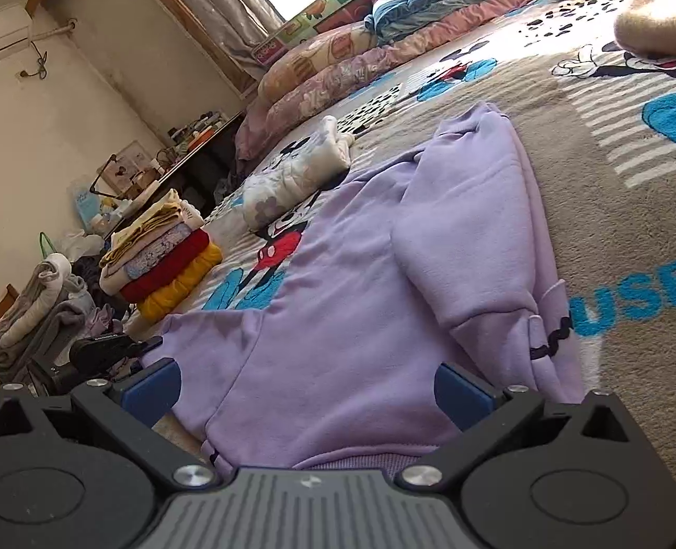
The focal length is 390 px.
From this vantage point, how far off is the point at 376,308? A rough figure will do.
29 centimetres.
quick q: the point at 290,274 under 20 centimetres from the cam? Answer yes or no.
No.
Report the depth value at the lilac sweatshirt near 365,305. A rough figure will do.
30 centimetres.
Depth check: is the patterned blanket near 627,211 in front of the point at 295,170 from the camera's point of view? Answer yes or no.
Yes.
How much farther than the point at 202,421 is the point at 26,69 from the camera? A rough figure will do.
126 centimetres.
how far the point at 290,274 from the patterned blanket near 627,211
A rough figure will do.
32 centimetres.
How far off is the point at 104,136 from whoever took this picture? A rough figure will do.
195 centimetres.
